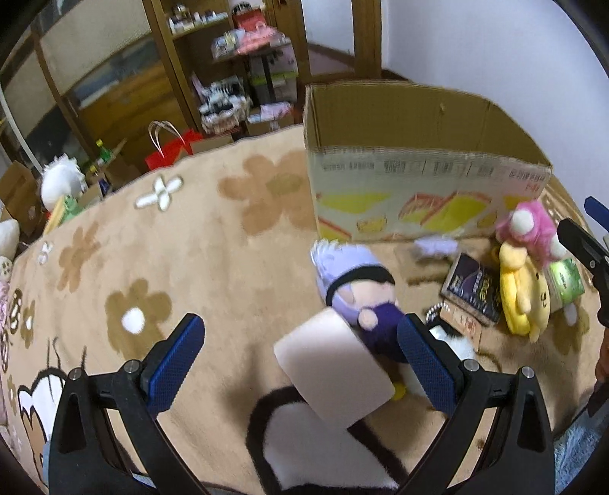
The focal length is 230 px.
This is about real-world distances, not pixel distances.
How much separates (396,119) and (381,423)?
318 mm

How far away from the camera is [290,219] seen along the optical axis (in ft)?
0.834

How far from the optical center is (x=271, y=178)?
294mm

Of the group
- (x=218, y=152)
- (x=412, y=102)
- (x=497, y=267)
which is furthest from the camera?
(x=218, y=152)

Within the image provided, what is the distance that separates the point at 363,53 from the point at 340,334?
217.6 cm

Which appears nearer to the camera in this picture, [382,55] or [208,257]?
[208,257]

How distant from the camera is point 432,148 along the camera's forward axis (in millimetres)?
268

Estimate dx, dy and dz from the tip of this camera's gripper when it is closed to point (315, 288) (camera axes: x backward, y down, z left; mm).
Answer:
(-79, 1, -14)

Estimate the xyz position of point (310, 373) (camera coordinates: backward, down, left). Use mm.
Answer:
(-129, 76, -6)

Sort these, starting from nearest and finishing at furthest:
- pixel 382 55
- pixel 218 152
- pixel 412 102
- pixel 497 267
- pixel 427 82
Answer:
pixel 497 267, pixel 412 102, pixel 218 152, pixel 427 82, pixel 382 55

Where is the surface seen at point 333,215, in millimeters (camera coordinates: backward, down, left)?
(-194, -28, -27)

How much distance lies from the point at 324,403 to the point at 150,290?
0.733ft

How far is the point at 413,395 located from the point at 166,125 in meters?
0.974

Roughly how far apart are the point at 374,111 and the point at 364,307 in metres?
0.227

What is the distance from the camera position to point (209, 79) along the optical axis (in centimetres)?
103.8

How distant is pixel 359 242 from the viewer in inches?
8.93

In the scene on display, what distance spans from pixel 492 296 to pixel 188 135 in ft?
3.142

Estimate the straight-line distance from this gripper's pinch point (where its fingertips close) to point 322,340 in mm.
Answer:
26

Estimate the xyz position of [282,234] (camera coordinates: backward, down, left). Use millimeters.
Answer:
(-245, -15, 19)

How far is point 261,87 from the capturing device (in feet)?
3.835

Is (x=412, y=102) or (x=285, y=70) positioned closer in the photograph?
(x=412, y=102)

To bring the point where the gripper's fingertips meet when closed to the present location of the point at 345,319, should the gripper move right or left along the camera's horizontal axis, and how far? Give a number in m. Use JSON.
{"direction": "right", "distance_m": 0.030}

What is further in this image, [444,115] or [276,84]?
[276,84]

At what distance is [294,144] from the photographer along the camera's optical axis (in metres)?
0.333

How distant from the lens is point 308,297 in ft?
0.676

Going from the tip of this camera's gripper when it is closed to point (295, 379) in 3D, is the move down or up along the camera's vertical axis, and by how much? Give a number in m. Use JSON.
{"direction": "down", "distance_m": 0.045}

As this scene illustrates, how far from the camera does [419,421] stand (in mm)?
133
